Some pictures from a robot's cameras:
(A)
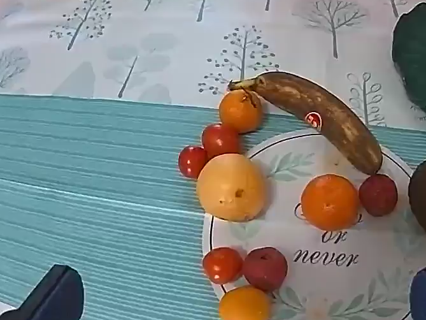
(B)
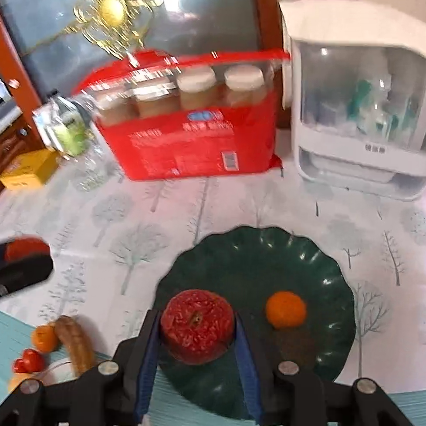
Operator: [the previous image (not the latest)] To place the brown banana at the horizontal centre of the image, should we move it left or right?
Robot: left
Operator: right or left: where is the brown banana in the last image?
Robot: left
